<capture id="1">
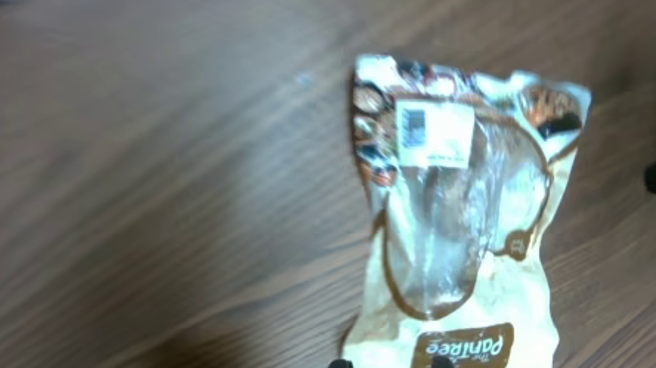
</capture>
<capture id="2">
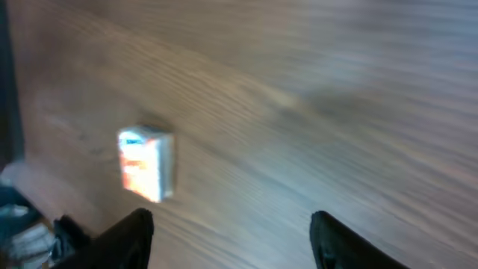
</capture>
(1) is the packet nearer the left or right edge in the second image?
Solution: left
